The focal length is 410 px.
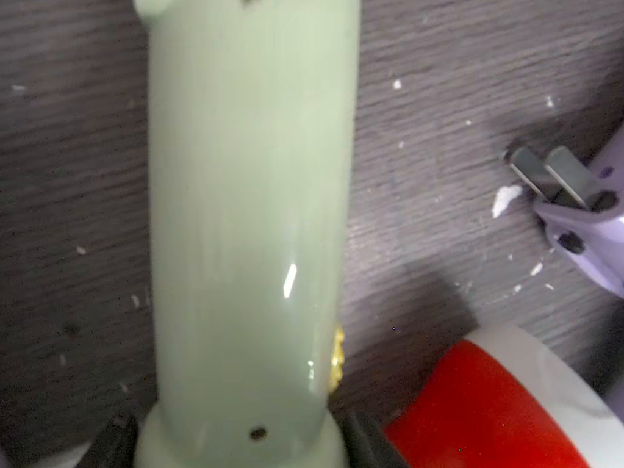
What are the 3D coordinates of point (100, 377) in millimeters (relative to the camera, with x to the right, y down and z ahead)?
(-49, 31, 89)

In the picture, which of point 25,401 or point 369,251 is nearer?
point 25,401

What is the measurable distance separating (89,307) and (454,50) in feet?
0.336

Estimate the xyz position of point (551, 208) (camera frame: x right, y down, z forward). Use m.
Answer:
(0.060, -0.007, 0.121)

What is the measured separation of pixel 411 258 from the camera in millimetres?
119

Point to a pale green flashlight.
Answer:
(247, 160)

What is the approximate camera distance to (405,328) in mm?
126

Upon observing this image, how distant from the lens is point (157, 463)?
68 mm

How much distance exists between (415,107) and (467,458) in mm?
75

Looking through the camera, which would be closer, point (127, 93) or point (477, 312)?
point (127, 93)

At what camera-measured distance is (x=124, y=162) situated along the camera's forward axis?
0.079 m

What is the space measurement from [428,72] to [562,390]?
72 millimetres

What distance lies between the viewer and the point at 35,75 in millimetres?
67

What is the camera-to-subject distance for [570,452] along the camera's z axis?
0.095m

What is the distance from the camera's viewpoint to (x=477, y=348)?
0.367 ft

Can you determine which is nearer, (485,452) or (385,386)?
(485,452)

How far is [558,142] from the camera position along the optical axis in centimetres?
12.8

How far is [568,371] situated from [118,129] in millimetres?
110
